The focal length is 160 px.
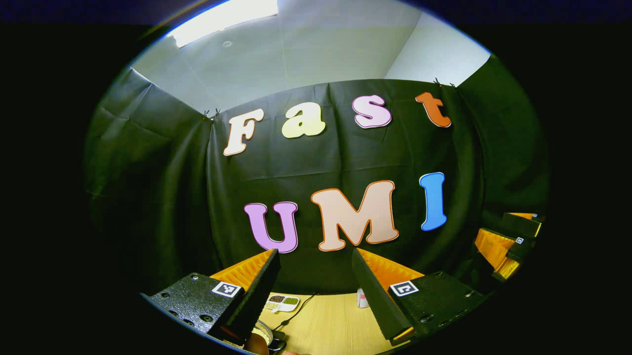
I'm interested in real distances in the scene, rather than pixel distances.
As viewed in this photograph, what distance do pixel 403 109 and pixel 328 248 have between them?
0.84 metres

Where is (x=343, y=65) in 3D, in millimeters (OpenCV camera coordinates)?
(348, -1650, 1495)

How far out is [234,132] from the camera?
0.86m

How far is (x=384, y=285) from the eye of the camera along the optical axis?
2.82 inches

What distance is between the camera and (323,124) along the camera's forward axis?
71.8 cm

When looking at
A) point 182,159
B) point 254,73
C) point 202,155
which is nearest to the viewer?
point 182,159

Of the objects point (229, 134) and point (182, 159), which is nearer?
point (182, 159)

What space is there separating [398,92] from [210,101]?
2.57 meters

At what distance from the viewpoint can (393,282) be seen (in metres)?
0.07

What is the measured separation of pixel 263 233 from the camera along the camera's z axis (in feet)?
2.33

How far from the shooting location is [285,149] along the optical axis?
0.74 metres

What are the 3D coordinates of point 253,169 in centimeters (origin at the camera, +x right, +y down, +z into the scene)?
(-32.8, -5.6, 77.2)

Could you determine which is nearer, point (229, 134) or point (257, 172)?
point (257, 172)

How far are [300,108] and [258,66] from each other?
1.50 metres

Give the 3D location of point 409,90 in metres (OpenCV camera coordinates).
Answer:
(0.526, -0.572, 0.642)

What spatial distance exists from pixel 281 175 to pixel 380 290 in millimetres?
696

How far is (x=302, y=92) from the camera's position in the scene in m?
0.80

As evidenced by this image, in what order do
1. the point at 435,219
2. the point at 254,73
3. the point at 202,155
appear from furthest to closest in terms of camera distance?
the point at 254,73
the point at 202,155
the point at 435,219

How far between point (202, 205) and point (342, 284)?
0.91m

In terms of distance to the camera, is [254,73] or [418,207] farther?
[254,73]

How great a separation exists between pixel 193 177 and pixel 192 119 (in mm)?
426

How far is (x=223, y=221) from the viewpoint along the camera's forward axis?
2.539 feet

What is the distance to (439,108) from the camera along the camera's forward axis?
57.7 centimetres
